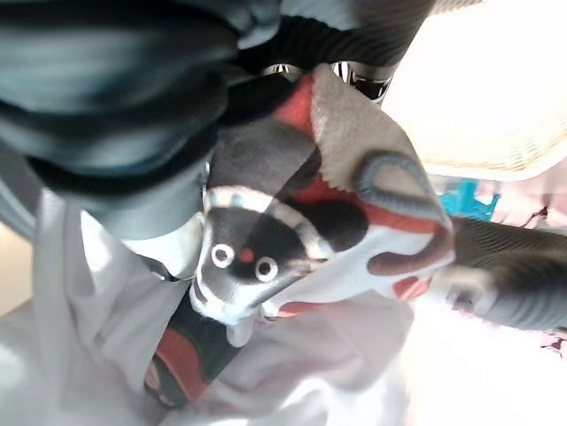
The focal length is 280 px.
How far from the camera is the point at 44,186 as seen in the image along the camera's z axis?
0.217 ft

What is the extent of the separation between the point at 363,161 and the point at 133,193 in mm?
62

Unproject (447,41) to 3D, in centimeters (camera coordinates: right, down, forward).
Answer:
(17.9, -18.6, 28.1)

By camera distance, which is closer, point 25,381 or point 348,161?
point 348,161

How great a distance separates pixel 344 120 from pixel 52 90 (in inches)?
2.59

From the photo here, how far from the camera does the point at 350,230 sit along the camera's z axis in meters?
0.075

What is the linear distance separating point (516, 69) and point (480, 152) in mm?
135

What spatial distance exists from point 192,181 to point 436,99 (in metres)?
0.392

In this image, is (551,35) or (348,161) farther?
(551,35)

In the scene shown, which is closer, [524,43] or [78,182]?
[78,182]

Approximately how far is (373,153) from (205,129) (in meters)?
0.046

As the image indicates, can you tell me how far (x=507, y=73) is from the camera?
292 mm

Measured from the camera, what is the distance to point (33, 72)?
0.044 metres

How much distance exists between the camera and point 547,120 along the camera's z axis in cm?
32.6

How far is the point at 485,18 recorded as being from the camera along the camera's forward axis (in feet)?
0.819

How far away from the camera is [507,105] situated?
32.8 cm

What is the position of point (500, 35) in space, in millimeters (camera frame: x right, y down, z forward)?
(216, -179, 259)

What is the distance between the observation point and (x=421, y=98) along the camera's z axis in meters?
0.360

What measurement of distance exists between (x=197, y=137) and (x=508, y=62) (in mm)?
368

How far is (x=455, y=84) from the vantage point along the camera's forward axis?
0.326m

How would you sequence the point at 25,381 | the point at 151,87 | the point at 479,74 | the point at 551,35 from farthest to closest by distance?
the point at 479,74, the point at 551,35, the point at 25,381, the point at 151,87

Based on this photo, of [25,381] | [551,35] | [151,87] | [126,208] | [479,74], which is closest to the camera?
[151,87]

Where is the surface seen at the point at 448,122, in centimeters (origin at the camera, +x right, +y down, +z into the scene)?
(24.2, -14.1, 38.0)
